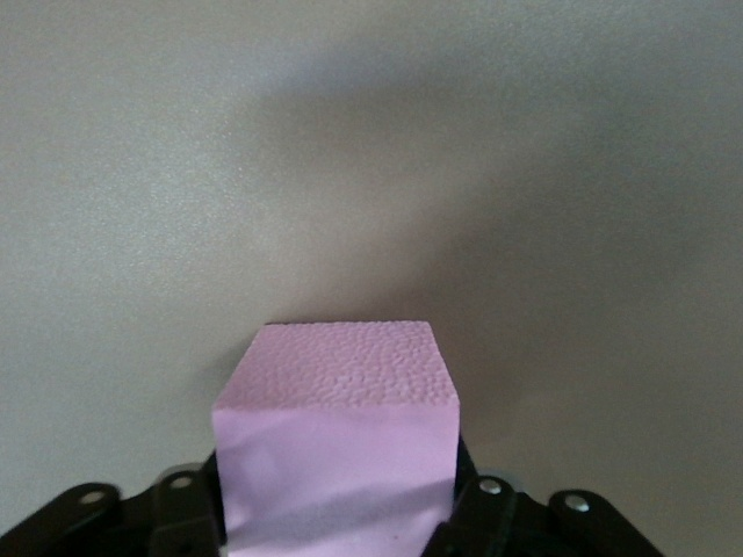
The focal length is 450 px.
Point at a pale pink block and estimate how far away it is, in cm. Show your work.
Pixel: (337, 414)
Edge pixels: (216, 439), (456, 439)
Span in the image = 456 - 216 = 240 px
Real span ≈ 5.9 cm
Distance = focal length × real span / span in the image = 450 × 5.9 / 240 = 11.1 cm
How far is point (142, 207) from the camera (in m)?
0.148
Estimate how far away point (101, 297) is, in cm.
15.6
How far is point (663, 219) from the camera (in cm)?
15.7
